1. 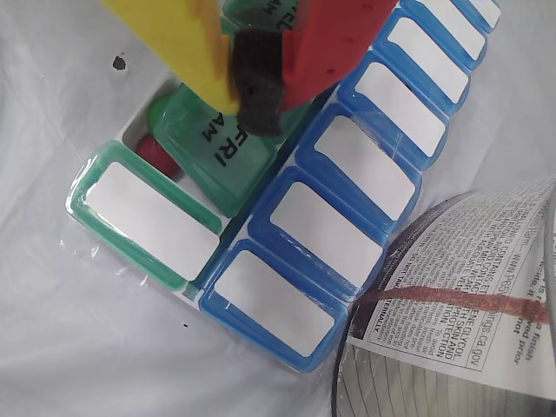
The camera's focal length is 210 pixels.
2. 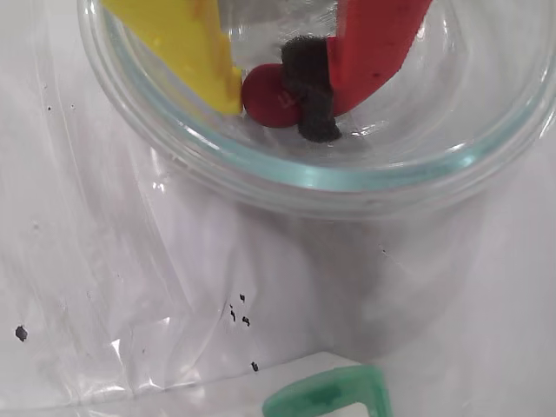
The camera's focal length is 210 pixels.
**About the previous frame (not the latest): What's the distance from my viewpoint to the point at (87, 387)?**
Seen from the camera, the point at (87, 387) lies at a depth of 14.2 cm.

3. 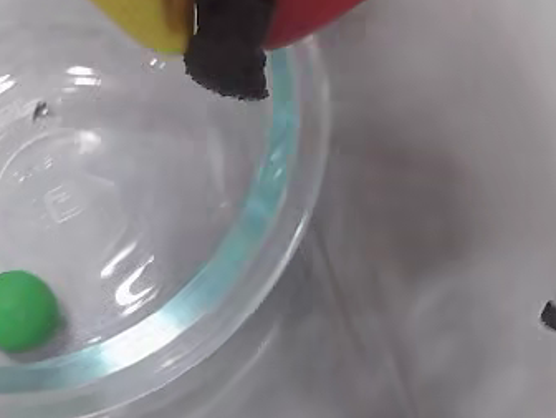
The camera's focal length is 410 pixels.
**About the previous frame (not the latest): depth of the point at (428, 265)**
The distance between the camera and the point at (428, 265) comes out to 10.5 cm.

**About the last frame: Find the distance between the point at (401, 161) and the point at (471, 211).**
The direct distance between the point at (401, 161) and the point at (471, 211) works out to 3.7 cm.

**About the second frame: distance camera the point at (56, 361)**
Judging by eye, the point at (56, 361) is 11.0 cm from the camera.

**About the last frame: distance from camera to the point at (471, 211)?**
The camera depth at the point at (471, 211) is 18.5 cm.

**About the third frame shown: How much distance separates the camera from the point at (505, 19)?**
The point at (505, 19) has a depth from the camera of 19.1 cm.

